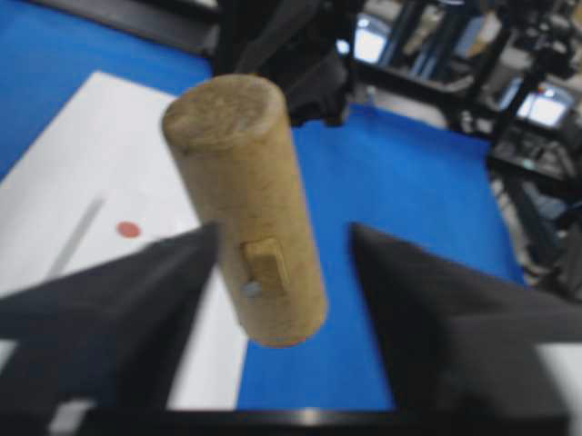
closer to camera: point [82, 152] or point [281, 283]? Answer: point [281, 283]
From the camera's point of view, which is nearer: point [500, 322] or point [122, 57]? Answer: point [500, 322]
What depth does the camera see point [85, 349] at? Round it. Answer: 9 centimeters
How far back from the lens is point [148, 305]? Round it. Answer: 11 centimeters
depth of point [208, 41]
Round it. Answer: 70 centimeters
